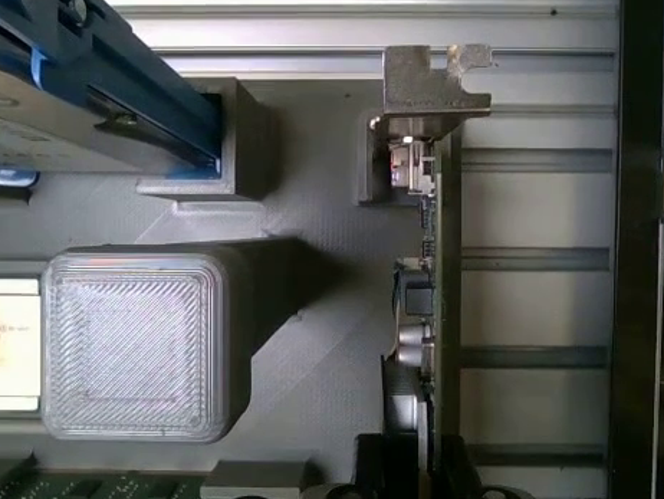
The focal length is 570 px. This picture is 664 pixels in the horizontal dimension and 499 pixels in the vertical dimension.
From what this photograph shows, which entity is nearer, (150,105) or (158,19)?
(150,105)

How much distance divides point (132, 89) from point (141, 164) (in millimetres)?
70

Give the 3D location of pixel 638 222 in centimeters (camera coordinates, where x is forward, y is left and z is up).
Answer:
(20.0, -11.3, 1.0)

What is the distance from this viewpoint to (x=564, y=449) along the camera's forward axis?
0.22 meters

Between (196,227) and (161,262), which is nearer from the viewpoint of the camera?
(161,262)

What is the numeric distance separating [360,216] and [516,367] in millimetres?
87

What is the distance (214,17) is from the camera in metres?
0.23

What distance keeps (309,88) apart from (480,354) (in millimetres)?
126

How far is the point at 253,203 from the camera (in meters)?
0.23

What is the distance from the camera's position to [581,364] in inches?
8.72

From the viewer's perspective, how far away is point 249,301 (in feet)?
0.31

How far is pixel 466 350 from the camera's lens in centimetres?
22.5

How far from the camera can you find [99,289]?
83 millimetres

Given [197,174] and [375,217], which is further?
[375,217]

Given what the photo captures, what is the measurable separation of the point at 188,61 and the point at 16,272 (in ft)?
0.35

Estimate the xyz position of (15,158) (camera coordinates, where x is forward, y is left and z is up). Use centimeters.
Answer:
(19.0, 10.4, 3.0)

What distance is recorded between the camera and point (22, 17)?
0.271 ft
